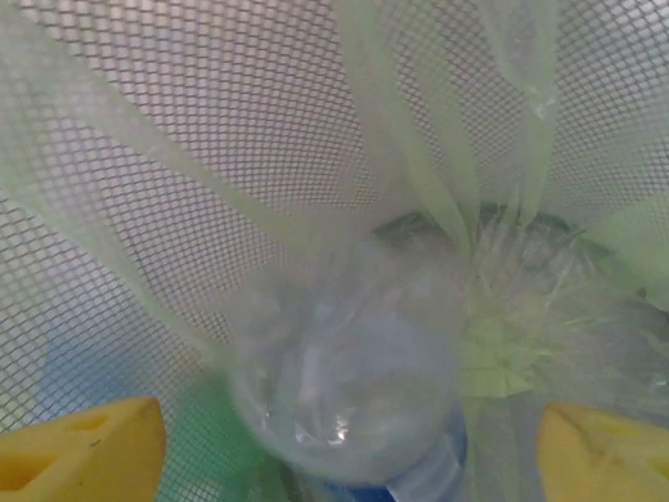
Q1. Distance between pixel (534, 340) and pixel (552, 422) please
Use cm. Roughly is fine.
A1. That's roughly 19 cm.

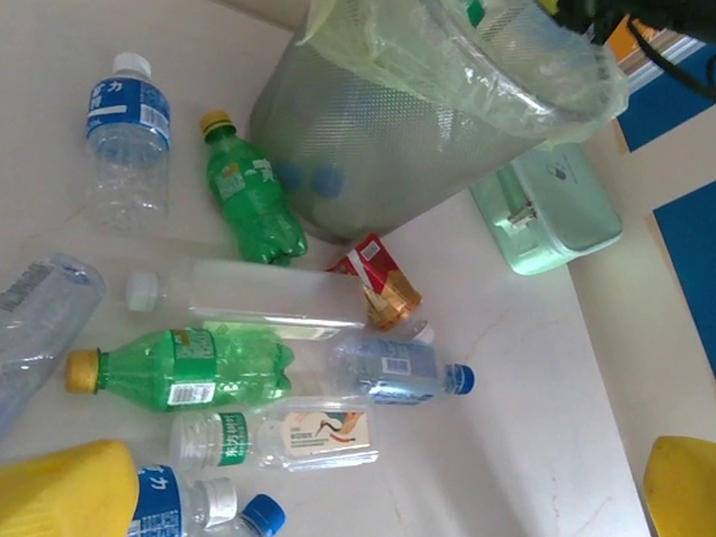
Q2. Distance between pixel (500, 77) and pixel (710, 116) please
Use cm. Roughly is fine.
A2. That's roughly 61 cm.

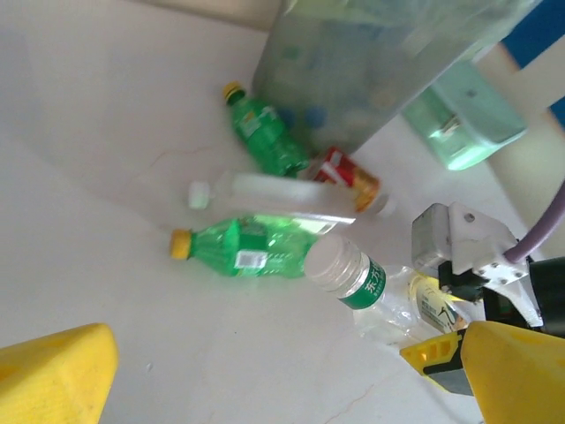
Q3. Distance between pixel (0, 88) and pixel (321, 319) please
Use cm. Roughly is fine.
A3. That's roughly 45 cm.

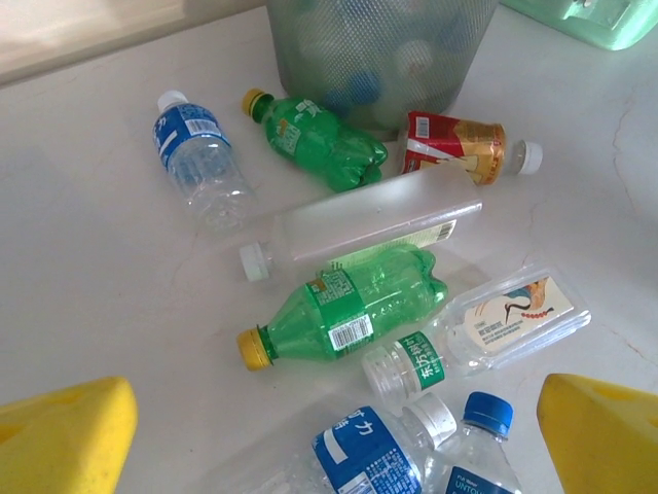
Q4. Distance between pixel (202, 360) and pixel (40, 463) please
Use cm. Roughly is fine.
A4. That's roughly 27 cm.

